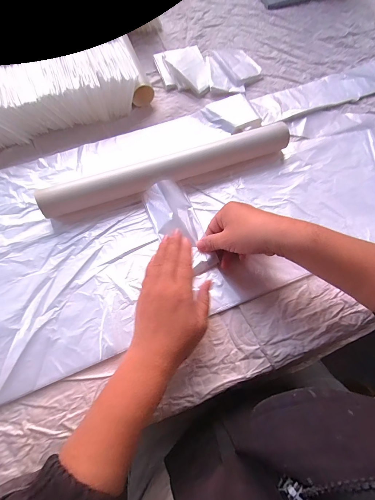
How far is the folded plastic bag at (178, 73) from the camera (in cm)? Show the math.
Edge pixels: (157, 69), (209, 69)
Real size: about 9.0 cm
Size in pixels = 209 - 157 = 52 px
Focal length: about 270 px
Distance = focal length * real size / size in pixels = 270 * 9.0 / 52 = 46.7 cm
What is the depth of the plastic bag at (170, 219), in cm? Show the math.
Edge pixels: (155, 183), (201, 274)
Real size: about 13.8 cm
Size in pixels = sqrt((201 - 155)^2 + (274 - 183)^2) = 102 px
Distance = focal length * real size / size in pixels = 270 * 13.8 / 102 = 36.5 cm
